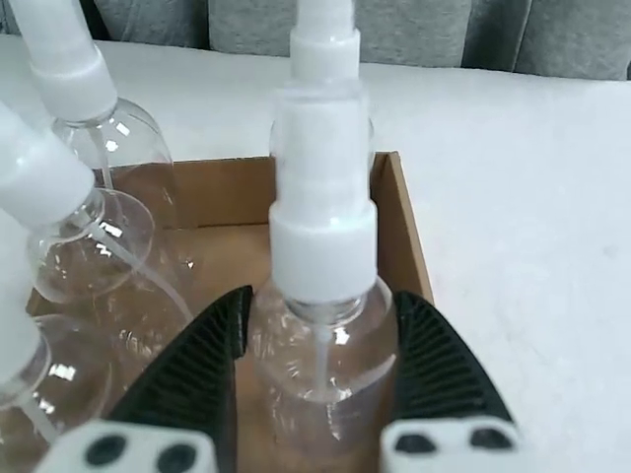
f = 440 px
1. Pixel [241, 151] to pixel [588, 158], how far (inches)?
8.8
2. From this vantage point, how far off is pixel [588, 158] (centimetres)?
28.4
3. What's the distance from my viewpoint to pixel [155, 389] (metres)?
0.087
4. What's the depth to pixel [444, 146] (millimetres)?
293
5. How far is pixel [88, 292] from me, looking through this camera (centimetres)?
13.9
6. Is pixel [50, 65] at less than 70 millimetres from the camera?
No
